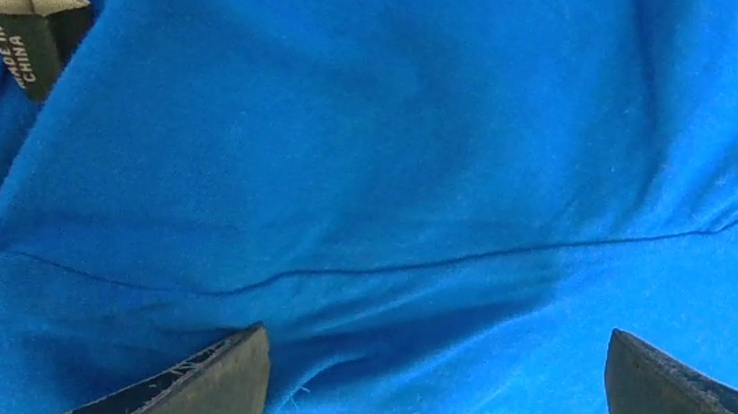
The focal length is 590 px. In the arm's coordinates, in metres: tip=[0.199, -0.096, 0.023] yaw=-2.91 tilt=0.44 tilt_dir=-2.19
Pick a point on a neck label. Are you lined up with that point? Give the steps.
Neck label: pixel (29, 25)
Where the gripper would land: (415, 309)
Offset right in the image: about -0.067 m
Offset up in the image: about 0.076 m
Image right, in the arm's axes = (cos(yaw), sin(yaw)) = (cos(-2.91), sin(-2.91)) = (-0.973, -0.230)
Image up, in the arm's axes = (-sin(yaw), cos(yaw)) = (0.230, -0.973)
Move = offset right * image right + offset up * image up = -0.067 * (-0.973, -0.230) + 0.076 * (0.230, -0.973) = (0.083, -0.059) m
Target = tip + move = (0.199, -0.096) + (0.083, -0.059) = (0.282, -0.155) m
Distance to move = sqrt(0.083^2 + (-0.059)^2) = 0.102 m
Lined up (within 0.02 m)? 0.102 >= 0.02, so no
